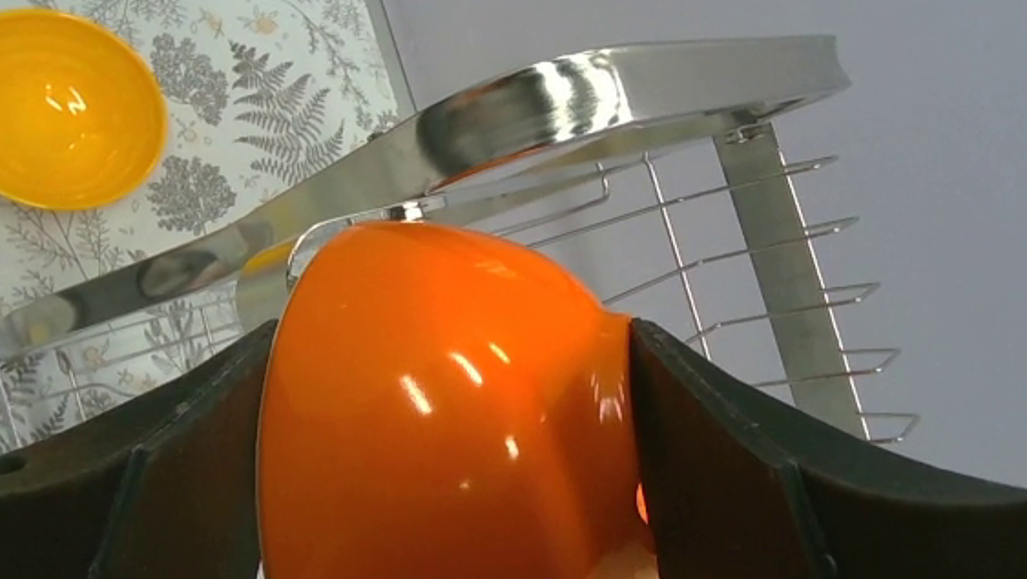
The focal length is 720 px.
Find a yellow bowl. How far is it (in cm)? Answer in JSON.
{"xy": [48, 108], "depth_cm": 45.8}
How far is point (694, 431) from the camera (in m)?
0.087
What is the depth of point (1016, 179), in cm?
37.2
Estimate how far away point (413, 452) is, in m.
0.115
